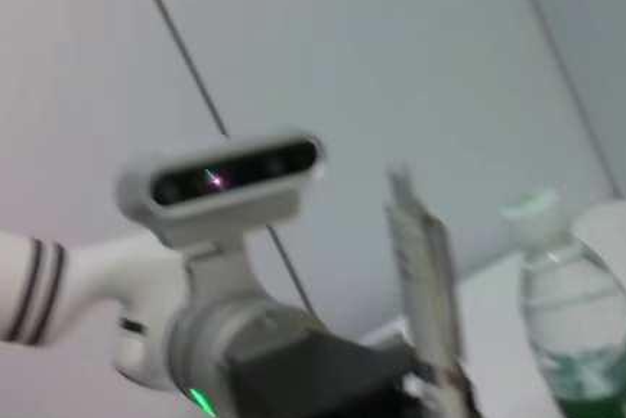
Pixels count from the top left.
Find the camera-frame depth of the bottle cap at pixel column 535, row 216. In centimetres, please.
43.6 centimetres.
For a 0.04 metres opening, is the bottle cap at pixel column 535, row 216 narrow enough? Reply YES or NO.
YES.
